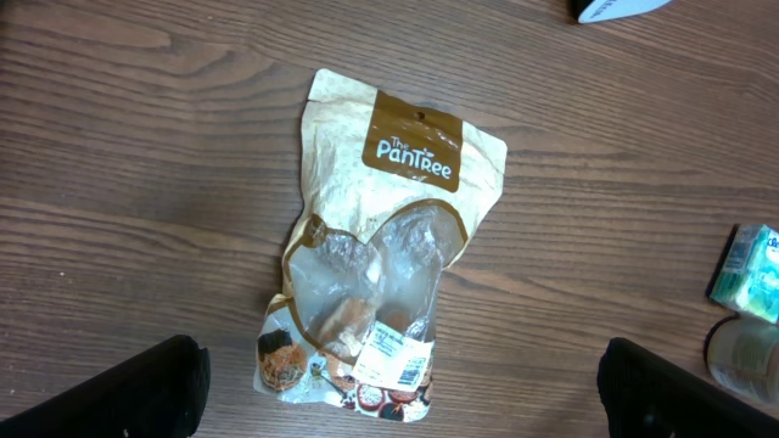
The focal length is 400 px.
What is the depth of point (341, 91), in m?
0.273
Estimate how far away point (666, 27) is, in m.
0.343
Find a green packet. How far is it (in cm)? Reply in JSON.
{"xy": [745, 291], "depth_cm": 34.1}
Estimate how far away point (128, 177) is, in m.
0.257
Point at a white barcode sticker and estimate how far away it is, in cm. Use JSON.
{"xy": [391, 365], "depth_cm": 26.7}
